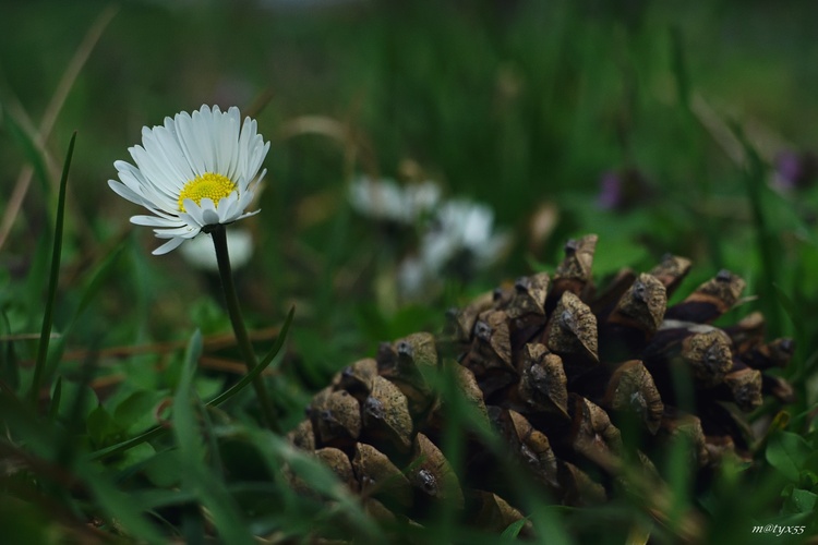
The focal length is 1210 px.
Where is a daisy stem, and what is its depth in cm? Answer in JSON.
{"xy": [240, 325], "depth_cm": 18.5}
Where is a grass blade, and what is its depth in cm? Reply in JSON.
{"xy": [52, 279], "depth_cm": 17.7}
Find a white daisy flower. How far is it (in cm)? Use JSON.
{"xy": [193, 173], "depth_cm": 18.6}
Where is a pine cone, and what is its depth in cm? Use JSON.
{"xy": [551, 396], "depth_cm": 17.9}
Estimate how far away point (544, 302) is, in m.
0.192
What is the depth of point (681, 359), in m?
0.186
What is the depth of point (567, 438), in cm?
18.1
